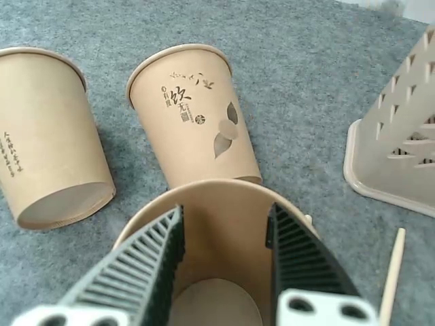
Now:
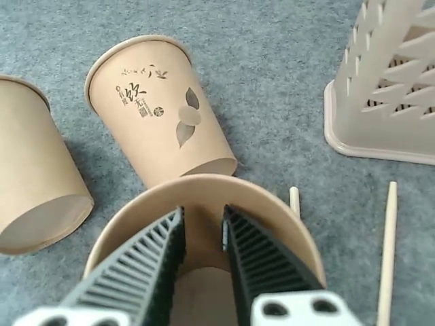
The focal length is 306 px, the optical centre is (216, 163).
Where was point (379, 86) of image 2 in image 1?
[411, 138]
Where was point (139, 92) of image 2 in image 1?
[184, 96]
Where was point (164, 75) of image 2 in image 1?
[210, 86]
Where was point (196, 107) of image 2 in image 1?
[235, 122]
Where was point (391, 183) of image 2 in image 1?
[400, 230]
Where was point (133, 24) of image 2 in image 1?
[174, 26]
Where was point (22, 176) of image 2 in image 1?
[58, 156]
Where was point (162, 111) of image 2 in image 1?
[203, 119]
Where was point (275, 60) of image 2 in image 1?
[306, 89]
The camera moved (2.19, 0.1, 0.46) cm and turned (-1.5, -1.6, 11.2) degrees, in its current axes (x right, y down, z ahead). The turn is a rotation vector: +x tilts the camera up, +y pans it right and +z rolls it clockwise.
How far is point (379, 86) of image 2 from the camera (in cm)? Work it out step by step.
In image 1: (411, 138)
Lens distortion: small
Corrected for the turn = (411, 138) rotated by (1.5, 1.6, -11.2) degrees = (414, 90)
Parallax in x = 414 - 379 = 35 px
Pixels from centre = 414 - 216 = 198 px
Depth = (focal length · move right - pixels from centre · move ahead) / parallax = (306 · 2.19 - 198 · 0.46) / 35 = (670.14 - 91.08) / 35 = 579.06 / 35 = 16.5 cm
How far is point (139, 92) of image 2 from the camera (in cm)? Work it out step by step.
In image 1: (184, 96)
Lens distortion: small
Corrected for the turn = (184, 96) rotated by (1.5, 1.6, -11.2) degrees = (179, 95)
Parallax in x = 179 - 139 = 40 px
Pixels from centre = 179 - 216 = -37 px
Depth = (focal length · move right - pixels from centre · move ahead) / parallax = (306 · 2.19 - (-37) · 0.46) / 40 = (670.14 - (-17.02)) / 40 = 687.16 / 40 = 17.2 cm
